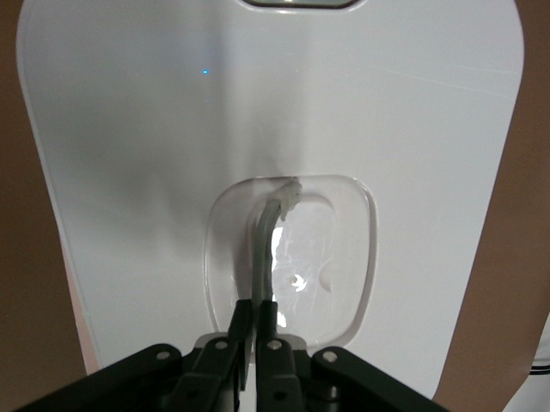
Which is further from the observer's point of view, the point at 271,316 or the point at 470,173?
the point at 470,173

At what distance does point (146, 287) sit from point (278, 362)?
0.113 metres

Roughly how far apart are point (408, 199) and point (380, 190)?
27 mm

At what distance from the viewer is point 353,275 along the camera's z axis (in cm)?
24.6

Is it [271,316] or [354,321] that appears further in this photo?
[354,321]

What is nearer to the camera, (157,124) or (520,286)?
(157,124)

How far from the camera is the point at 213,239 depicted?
196 millimetres

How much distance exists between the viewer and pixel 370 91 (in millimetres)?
193

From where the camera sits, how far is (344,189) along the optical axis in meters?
0.218

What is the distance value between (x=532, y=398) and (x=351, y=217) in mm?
641

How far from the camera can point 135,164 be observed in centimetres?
16.6

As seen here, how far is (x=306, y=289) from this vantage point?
233mm

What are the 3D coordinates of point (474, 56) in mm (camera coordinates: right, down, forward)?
(147, -115, 246)

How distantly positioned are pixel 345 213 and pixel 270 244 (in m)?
0.074

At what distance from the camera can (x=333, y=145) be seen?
20.2 cm

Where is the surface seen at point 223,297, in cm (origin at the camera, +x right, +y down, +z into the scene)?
(-3.4, 5.5, 20.7)

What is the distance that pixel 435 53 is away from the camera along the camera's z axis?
7.77 inches

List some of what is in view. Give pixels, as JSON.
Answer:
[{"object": "clear-grey handle", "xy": [267, 224]}]
